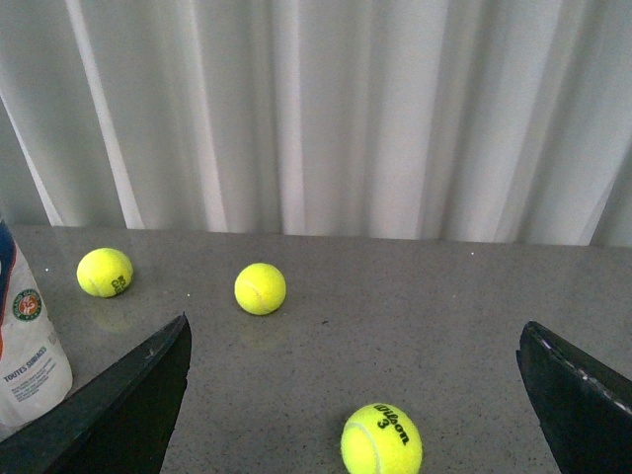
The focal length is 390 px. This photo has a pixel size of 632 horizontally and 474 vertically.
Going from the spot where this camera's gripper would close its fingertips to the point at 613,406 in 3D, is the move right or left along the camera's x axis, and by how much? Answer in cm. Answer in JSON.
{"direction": "right", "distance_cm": 4.6}

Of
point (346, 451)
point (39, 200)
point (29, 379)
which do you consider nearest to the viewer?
point (346, 451)

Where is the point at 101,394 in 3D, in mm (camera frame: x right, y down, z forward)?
(-39, 28, 70)

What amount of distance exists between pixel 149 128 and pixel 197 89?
11.3 centimetres

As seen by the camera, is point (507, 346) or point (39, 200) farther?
point (39, 200)

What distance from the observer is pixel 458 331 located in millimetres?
499

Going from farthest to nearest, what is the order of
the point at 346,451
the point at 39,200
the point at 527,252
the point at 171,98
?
the point at 39,200 → the point at 527,252 → the point at 171,98 → the point at 346,451

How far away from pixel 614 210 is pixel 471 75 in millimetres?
350

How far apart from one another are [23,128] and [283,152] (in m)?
0.411

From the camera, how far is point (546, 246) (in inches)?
26.99

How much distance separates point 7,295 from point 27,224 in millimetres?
526

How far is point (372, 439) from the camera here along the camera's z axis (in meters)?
0.305

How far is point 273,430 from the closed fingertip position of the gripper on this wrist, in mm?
323

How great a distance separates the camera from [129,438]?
73 mm

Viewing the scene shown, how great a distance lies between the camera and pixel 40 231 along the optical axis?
0.713m

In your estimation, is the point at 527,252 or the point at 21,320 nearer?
the point at 21,320

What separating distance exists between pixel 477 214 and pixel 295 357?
426mm

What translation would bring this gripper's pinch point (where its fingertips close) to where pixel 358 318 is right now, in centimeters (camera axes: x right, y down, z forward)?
(4.8, 7.8, 41.7)

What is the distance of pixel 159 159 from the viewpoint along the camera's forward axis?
26.00 inches

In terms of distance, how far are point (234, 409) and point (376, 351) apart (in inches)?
6.86

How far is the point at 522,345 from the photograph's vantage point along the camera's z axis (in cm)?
9.8

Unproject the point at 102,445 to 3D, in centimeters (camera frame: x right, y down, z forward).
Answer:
(-3.6, 3.5, 6.6)

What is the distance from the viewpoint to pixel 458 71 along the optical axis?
582mm

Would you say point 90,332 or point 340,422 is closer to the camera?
point 340,422

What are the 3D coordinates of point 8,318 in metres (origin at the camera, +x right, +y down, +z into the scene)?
(-0.259, 0.065, 0.327)

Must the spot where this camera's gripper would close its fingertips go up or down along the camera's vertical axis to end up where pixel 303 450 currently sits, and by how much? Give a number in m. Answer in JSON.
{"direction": "down", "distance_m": 0.169}

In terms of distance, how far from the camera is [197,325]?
0.504 meters
